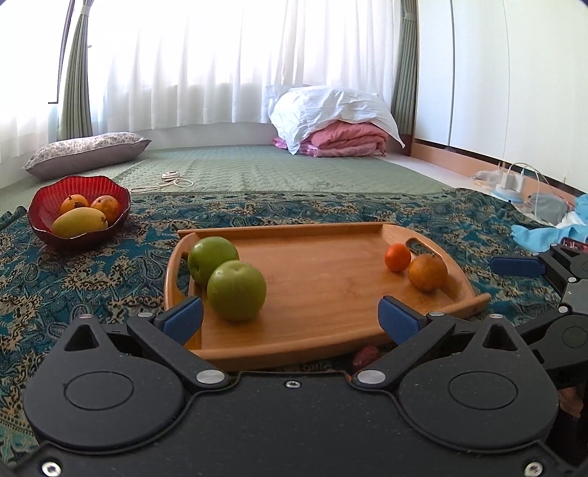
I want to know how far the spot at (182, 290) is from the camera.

From the lens, the spot at (182, 290) is about 304 millimeters away.

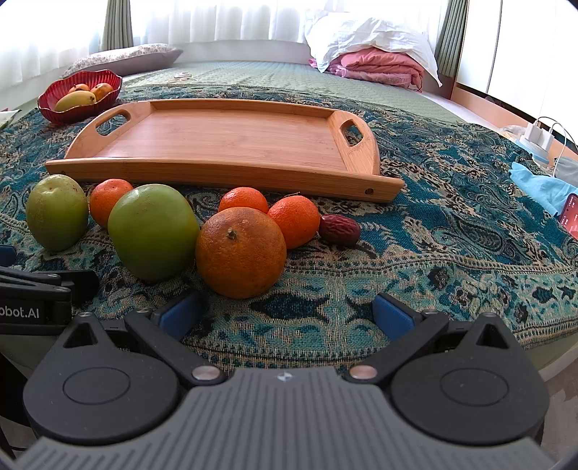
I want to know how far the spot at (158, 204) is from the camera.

From the lens, the spot at (158, 204) is about 135 millimeters away.

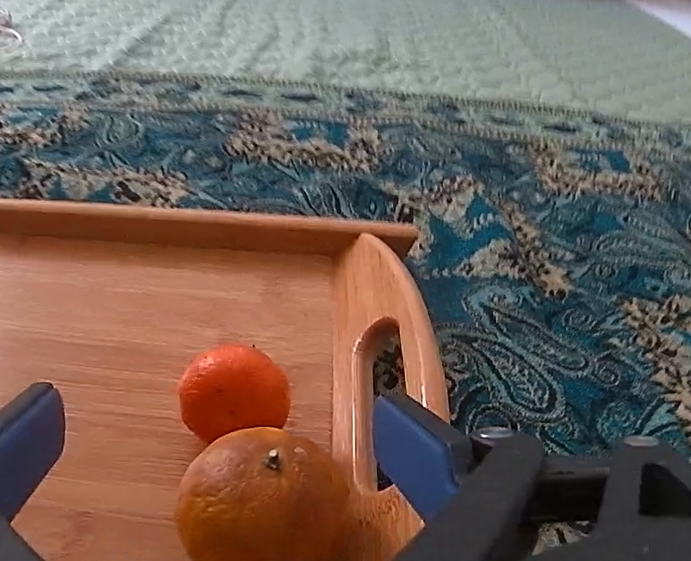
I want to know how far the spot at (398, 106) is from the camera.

From the lens, the spot at (398, 106) is about 552 millimeters away.

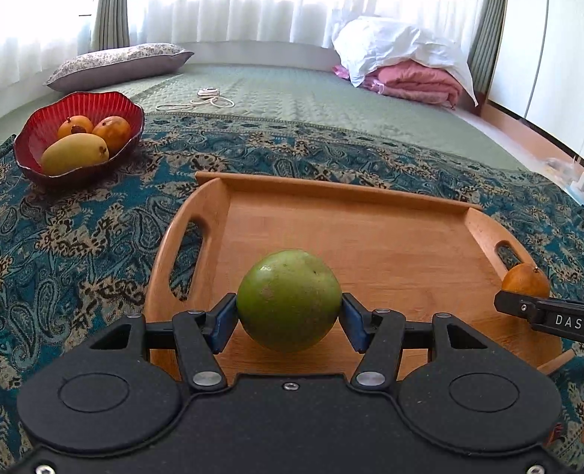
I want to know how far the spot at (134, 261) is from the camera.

From the lens, the spot at (134, 261) is about 208 millimeters away.

